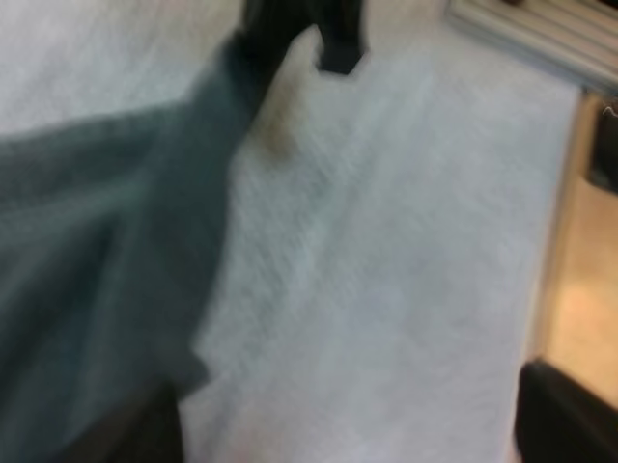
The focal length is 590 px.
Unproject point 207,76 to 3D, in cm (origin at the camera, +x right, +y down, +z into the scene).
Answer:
(-8.3, -12.0, 43.0)

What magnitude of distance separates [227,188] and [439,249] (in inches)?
6.12

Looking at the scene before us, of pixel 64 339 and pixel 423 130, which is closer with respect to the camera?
pixel 64 339

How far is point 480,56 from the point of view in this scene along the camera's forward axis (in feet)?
1.630

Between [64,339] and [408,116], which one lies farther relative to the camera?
[408,116]

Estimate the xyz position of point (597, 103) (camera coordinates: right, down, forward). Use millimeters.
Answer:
(233, -117, 502)

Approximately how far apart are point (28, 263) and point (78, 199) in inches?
1.98

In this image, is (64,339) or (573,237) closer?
(64,339)

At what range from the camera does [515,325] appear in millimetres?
410

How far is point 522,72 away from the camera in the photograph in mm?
499

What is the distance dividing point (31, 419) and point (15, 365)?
0.030 m

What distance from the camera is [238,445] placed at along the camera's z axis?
1.128 ft

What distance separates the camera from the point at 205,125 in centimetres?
40.7

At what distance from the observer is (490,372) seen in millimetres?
392

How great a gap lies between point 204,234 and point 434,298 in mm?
161

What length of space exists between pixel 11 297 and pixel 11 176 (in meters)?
0.082

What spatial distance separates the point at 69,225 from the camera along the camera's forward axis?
1.156ft

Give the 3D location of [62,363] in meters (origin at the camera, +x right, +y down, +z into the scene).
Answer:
(-0.142, 0.067, 0.326)

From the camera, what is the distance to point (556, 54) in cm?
50.1

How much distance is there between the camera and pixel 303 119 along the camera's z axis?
1.429 ft

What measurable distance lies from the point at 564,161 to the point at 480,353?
180 millimetres
